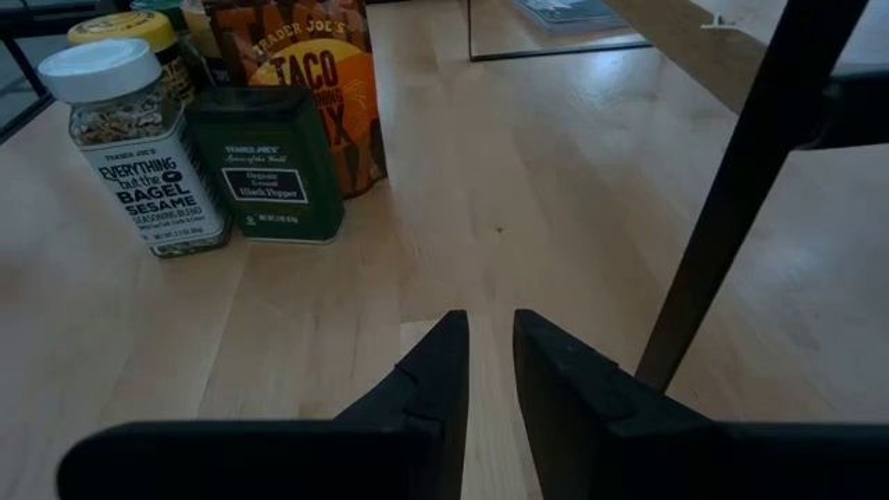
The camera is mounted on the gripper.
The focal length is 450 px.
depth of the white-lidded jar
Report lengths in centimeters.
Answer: 19.0 centimeters
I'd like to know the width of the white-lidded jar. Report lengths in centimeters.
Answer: 4.6 centimeters
